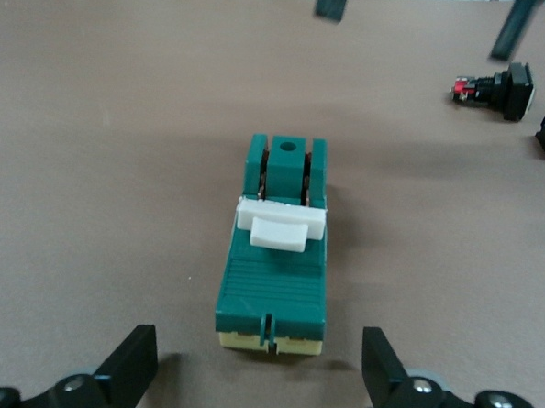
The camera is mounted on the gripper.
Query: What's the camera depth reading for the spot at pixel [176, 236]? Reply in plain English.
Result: Around 20.6 cm.
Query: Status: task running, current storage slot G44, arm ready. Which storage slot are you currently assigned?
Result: My current storage slot is G44.
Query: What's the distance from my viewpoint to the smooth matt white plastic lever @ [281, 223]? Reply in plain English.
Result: About 15.6 cm.
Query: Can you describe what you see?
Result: I see a green and cream plastic device with a white lever standing on a brownish-grey surface between my open black gripper fingers, with a black part that has a red section and a few dark pieces near the top and right edges.
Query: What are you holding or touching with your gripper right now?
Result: Nothing
